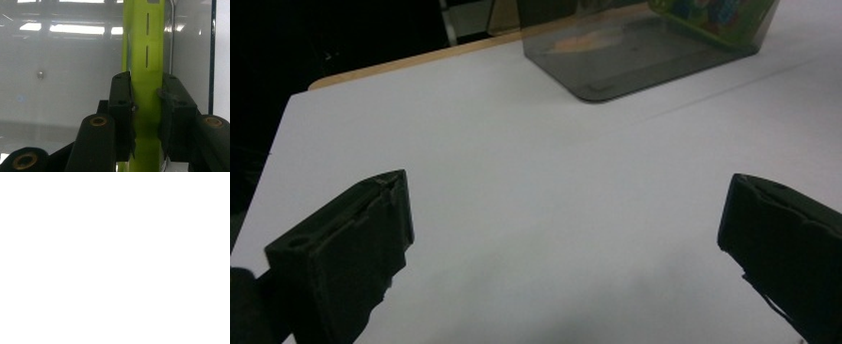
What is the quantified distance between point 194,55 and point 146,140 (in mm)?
108

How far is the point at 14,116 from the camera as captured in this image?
0.612 ft

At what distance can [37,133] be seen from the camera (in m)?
0.183

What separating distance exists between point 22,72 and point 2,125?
50 millimetres

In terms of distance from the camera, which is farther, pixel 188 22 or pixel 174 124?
pixel 188 22

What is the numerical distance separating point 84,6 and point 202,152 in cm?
15.9

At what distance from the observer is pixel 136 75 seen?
0.085m

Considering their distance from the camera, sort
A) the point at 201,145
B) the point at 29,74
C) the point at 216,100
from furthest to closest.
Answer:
the point at 29,74
the point at 216,100
the point at 201,145

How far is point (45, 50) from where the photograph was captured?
185 mm

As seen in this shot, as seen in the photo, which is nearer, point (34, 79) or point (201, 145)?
point (201, 145)

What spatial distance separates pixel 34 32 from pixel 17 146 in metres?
0.103

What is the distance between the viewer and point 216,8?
168 mm

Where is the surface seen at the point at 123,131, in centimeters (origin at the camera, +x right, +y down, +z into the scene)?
(0.3, 1.7, 7.6)

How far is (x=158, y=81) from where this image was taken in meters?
0.085

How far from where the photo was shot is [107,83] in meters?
0.177

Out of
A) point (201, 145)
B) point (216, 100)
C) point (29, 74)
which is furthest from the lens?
point (29, 74)

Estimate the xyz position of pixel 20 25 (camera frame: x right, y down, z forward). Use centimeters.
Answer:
(-8.7, -5.6, 18.9)

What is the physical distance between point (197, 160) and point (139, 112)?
0.094 feet

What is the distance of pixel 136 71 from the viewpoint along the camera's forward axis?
8.5 cm

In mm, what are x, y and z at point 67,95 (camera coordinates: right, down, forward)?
(-41, 8, 181)

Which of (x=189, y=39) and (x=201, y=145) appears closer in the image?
(x=201, y=145)

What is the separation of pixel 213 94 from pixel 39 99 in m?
0.149

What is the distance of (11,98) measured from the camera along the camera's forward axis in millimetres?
188
